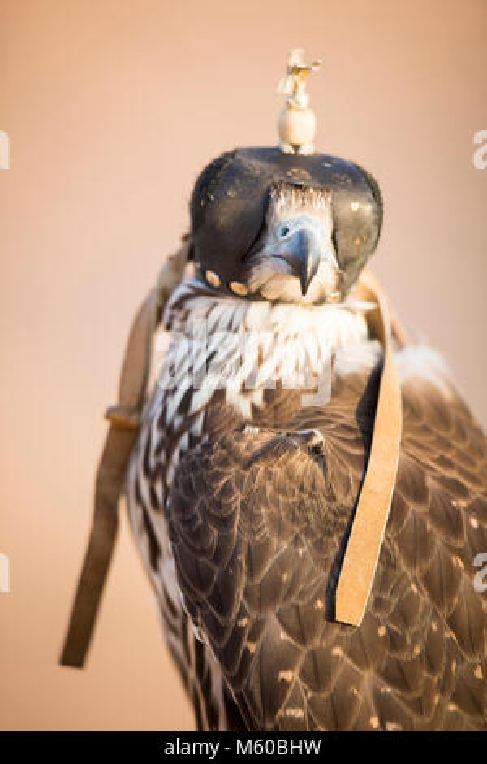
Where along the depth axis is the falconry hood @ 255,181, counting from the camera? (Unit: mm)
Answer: I'd say 421 millimetres.
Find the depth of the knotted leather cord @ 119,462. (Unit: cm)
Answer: It's 48.5 centimetres away.
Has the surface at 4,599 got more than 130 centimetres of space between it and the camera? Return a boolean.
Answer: False
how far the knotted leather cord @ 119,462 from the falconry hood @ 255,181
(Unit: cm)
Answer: That's roughly 11.8 centimetres.
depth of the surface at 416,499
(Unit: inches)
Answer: I'd estimate 16.8 inches.
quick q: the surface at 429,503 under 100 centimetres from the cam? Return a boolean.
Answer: True
